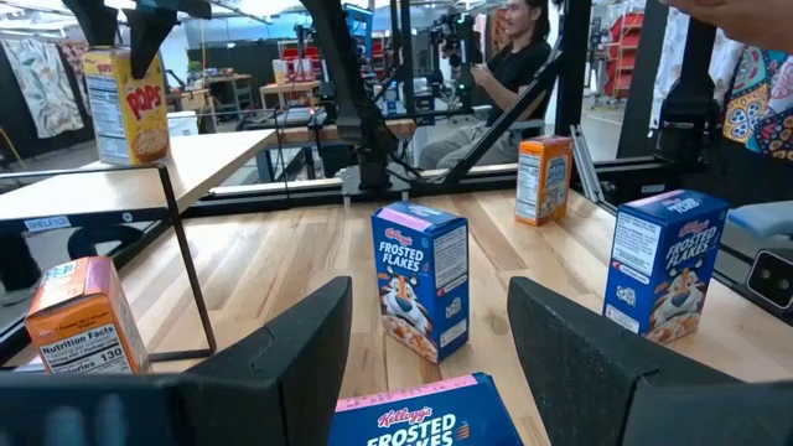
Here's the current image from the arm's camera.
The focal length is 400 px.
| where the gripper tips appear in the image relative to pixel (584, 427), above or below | above |
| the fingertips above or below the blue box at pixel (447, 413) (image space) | above |
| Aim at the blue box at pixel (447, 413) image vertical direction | down |
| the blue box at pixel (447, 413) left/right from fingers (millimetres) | right 6 |
